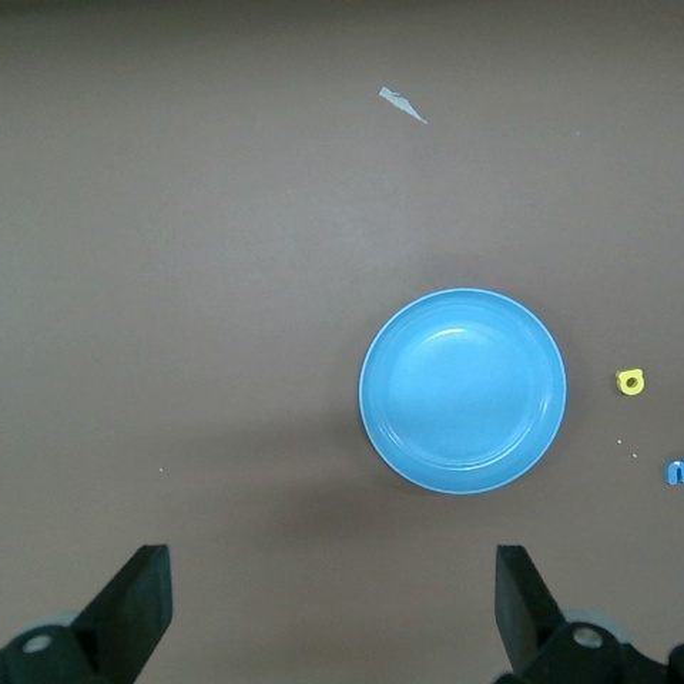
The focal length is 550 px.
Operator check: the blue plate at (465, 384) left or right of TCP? Right
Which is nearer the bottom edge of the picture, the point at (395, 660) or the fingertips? The point at (395, 660)
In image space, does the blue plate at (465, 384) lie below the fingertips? No
